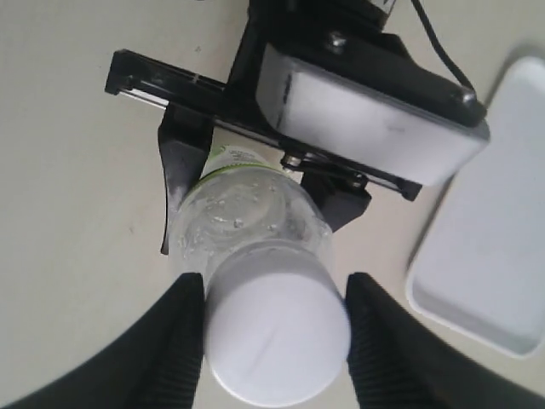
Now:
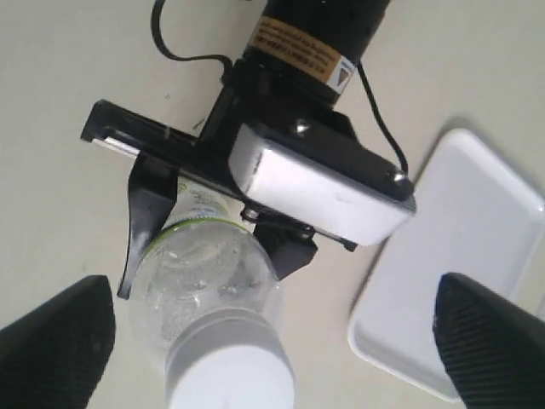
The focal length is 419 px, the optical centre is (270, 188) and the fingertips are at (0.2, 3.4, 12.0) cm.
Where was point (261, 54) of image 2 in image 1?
out of view
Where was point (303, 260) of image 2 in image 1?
[355, 211]
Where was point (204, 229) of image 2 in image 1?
[241, 173]
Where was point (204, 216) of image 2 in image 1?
[241, 163]
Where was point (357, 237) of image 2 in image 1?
[416, 175]
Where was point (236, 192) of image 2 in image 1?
[271, 136]
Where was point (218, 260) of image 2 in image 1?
[258, 201]
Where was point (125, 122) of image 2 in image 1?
[149, 69]
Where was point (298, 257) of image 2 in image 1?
[350, 208]
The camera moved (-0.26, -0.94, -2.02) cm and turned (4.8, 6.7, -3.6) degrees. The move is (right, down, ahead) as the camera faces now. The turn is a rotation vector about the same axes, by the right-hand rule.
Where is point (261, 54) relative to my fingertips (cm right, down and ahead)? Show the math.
In image 1: out of view, so can't triangulate
Depth by eye ~ 20.4 cm
Right of the camera = (x - centre x) * depth / focal length = (261 - 270) * 20.4 / 419 = -0.4 cm
Down from the camera = (y - centre y) * depth / focal length = (54 - 188) * 20.4 / 419 = -6.5 cm
From the fingertips = (right, down, depth) - fingertips = (-0.4, -6.5, 20.4) - (0.2, 3.4, 12.0) = (-0.6, -9.9, 8.4) cm
If I closed now, would that point be between the fingertips? no
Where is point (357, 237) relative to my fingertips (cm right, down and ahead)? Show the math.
In image 1: (416, 175)
Lens distortion: small
Corrected for the turn = (416, 175) rotated by (-4.8, -6.7, 3.6) degrees = (363, 217)
Parallax in y = 217 - 237 = -20 px
Pixels from centre = 217 - 188 = 29 px
Depth = (focal length * move down - pixels from centre * move ahead) / parallax = (419 * (-0.94) - 29 * (-2.02)) / (-20) = (-393.86 - (-58.58)) / (-20) = -335.28 / (-20) = 16.8 cm
Right of the camera = (x - centre x) * depth / focal length = (357 - 270) * 16.8 / 419 = 3.5 cm
Down from the camera = (y - centre y) * depth / focal length = (237 - 188) * 16.8 / 419 = 2.0 cm
From the fingertips = (right, down, depth) - fingertips = (3.5, 2.0, 16.8) - (0.2, 3.4, 12.0) = (3.3, -1.4, 4.8) cm
If I closed now, would that point be between the fingertips? no
